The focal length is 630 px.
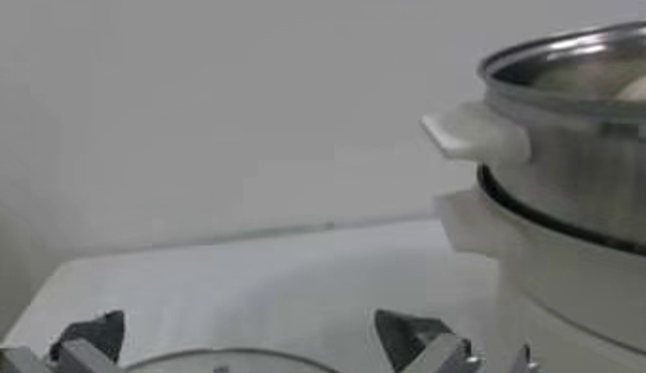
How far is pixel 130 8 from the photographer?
0.66m

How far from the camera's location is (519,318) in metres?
0.41

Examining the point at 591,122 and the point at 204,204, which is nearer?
the point at 591,122

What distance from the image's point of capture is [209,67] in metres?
0.69

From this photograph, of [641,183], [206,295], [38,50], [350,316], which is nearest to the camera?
[641,183]

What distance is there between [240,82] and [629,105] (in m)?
0.47

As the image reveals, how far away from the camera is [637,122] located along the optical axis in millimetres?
298

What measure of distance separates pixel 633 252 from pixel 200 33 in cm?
49.6

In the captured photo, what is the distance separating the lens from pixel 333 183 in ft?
2.44

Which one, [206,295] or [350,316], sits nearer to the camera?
[350,316]

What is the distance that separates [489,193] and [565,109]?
9.0cm

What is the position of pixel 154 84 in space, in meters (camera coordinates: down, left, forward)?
(-0.116, 0.192, 0.689)

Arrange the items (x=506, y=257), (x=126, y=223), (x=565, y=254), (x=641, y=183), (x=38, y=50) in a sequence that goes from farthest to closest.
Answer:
1. (x=126, y=223)
2. (x=38, y=50)
3. (x=506, y=257)
4. (x=565, y=254)
5. (x=641, y=183)

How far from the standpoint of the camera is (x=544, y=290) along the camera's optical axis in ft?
1.23

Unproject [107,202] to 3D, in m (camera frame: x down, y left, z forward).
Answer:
(0.020, 0.261, 0.724)

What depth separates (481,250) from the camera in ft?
1.27

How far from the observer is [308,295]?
60.6cm

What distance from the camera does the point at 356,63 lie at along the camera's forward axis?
70.5 cm

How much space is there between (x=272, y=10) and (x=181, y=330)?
1.152 ft

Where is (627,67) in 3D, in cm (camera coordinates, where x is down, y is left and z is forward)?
(-8.6, -21.7, 49.0)

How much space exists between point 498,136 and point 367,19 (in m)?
0.37

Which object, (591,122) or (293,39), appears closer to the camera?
(591,122)

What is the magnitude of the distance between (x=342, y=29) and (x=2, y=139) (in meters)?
0.41
